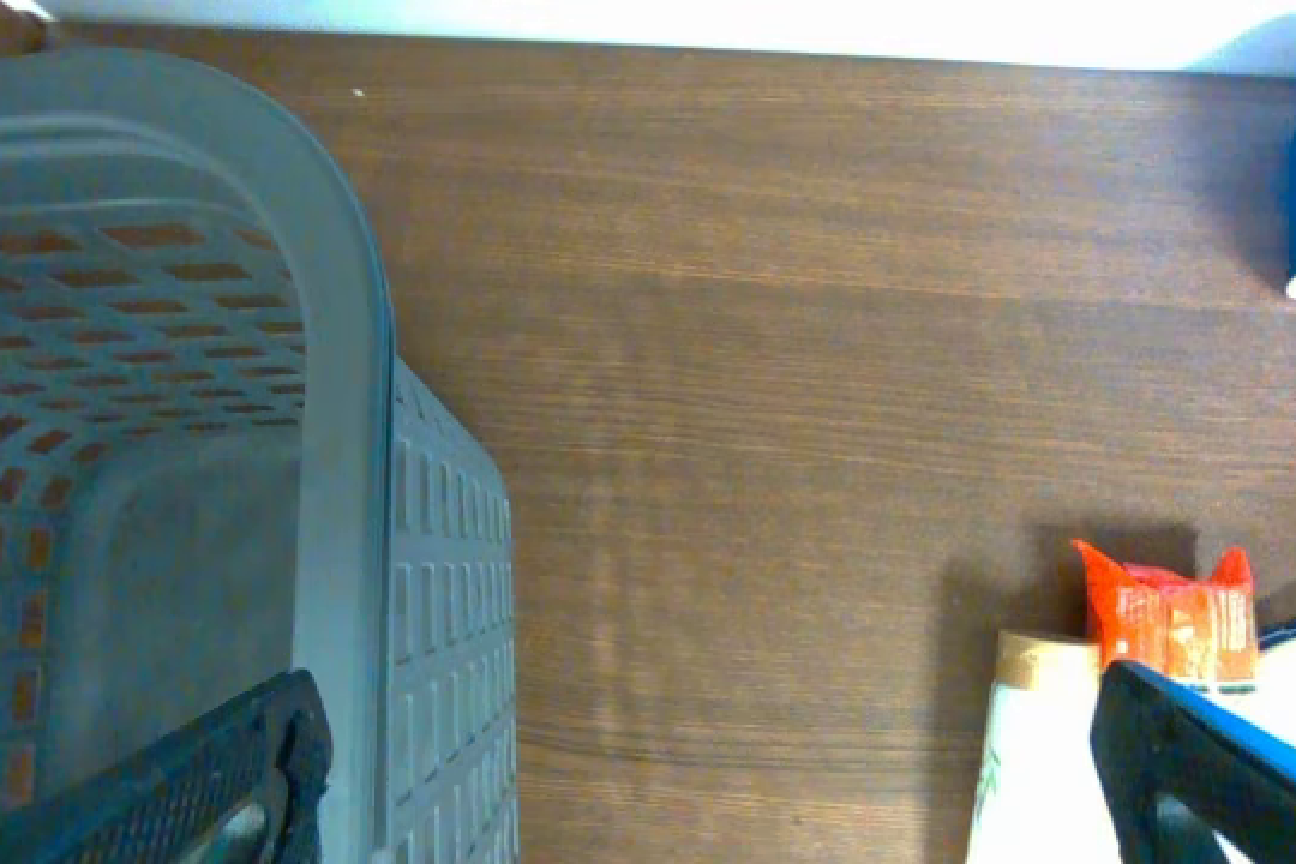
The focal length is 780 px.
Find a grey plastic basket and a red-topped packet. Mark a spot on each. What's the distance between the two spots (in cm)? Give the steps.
Grey plastic basket: at (229, 507), depth ≈ 43.1 cm
Red-topped packet: at (1174, 622), depth ≈ 37.8 cm
Gap across the image ≈ 49.8 cm
Depth gap = 43.1 - 37.8 = 5.3 cm
Straight-line distance = √(gap across the image² + depth gap²) = √(49.8² + 5.3²) = 50.1 cm
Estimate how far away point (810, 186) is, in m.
0.464
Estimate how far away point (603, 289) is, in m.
0.456
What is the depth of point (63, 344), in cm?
30.4
